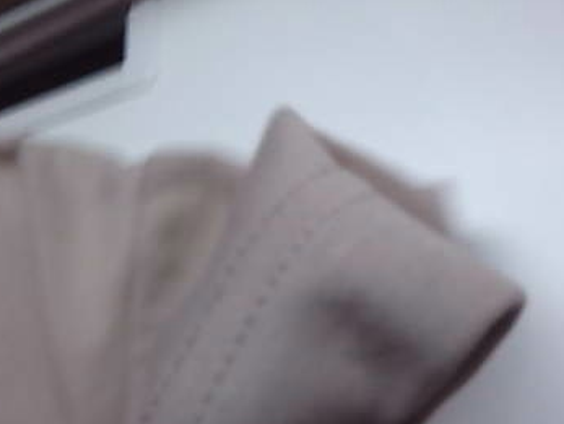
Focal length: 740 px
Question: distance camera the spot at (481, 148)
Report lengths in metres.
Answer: About 0.198 metres.

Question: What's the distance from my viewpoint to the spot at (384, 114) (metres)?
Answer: About 0.217 metres.

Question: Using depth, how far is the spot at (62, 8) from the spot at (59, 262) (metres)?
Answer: About 0.133 metres.

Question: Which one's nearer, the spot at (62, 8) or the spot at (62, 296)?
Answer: The spot at (62, 296).

